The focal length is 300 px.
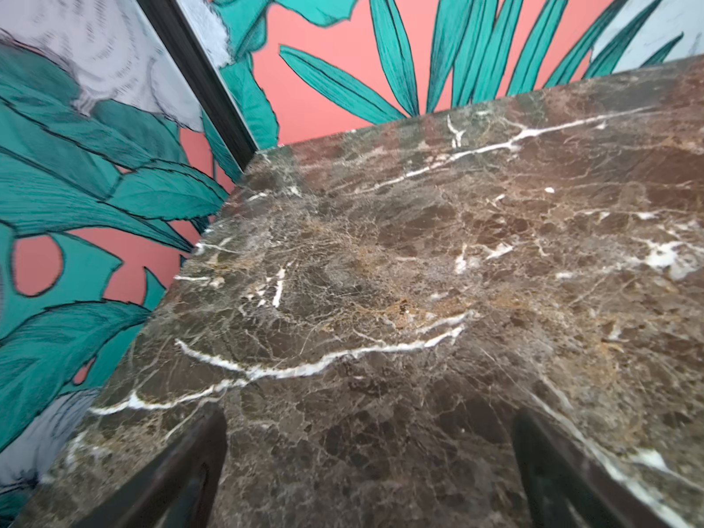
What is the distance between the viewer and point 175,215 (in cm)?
37.7

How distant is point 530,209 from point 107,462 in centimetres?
34.0

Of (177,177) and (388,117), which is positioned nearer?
(177,177)

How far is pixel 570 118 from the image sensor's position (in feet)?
0.906

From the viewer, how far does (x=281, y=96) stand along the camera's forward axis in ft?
1.384

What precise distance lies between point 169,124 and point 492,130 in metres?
0.385

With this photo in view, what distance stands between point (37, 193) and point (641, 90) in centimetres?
55.0

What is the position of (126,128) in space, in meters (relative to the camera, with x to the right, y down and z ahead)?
(-0.242, -0.137, 0.328)

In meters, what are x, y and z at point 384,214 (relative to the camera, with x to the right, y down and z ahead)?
(0.031, -0.043, 0.274)

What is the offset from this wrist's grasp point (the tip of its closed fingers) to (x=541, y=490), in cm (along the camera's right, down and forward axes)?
(4.8, 1.0, -1.5)

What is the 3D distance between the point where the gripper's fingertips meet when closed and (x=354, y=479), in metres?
0.079

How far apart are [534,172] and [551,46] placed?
19.5 cm

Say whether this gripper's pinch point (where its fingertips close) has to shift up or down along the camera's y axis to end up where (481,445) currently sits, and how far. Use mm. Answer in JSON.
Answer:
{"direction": "down", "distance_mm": 34}

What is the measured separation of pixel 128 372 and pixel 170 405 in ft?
0.206

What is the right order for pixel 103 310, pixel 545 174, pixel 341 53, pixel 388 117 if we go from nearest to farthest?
pixel 545 174
pixel 103 310
pixel 341 53
pixel 388 117

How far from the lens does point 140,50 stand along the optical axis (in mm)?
350

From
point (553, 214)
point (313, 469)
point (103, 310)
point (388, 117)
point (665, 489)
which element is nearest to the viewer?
point (665, 489)

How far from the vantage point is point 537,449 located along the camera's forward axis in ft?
0.266

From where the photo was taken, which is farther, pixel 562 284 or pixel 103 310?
pixel 103 310

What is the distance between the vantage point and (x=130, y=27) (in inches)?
13.50

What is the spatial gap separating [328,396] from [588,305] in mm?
163

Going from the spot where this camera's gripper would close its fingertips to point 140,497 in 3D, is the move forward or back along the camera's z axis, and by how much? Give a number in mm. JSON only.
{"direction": "back", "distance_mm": 30}

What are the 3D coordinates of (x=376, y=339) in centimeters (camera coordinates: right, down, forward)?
(1.6, 4.7, 19.7)

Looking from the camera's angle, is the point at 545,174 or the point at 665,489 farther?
the point at 545,174

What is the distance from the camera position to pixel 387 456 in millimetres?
154

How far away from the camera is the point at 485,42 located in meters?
0.335

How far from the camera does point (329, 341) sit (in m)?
0.208
